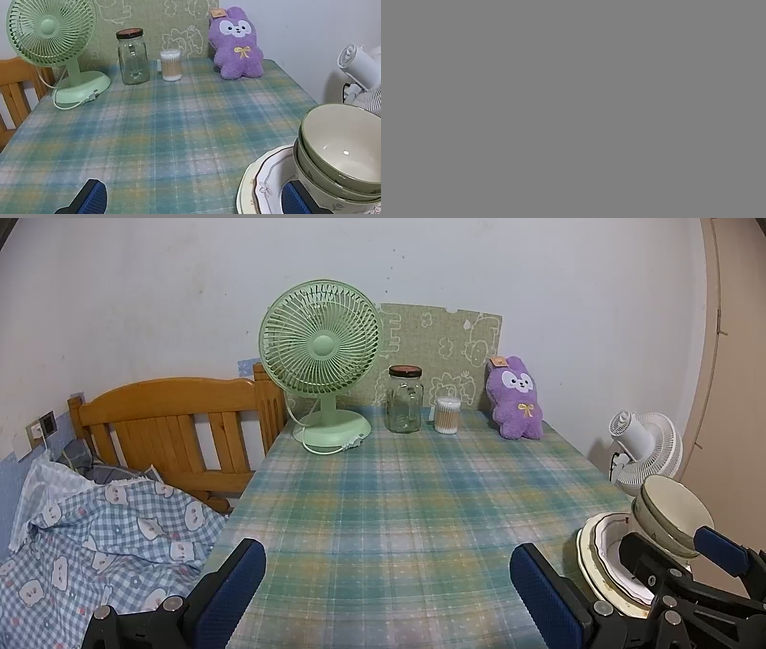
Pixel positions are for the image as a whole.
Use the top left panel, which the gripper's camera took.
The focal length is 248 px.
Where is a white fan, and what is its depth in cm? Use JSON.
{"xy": [376, 78], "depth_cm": 64.3}
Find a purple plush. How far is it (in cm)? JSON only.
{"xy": [237, 46], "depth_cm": 63.4}
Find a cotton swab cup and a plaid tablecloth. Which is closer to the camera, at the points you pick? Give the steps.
Cotton swab cup: at (171, 66), depth ≈ 63.8 cm
Plaid tablecloth: at (155, 146), depth ≈ 42.9 cm
Depths: 42.9 < 63.8
Answer: plaid tablecloth
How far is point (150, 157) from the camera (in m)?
0.404
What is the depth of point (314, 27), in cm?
75.7
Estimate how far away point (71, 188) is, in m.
0.341
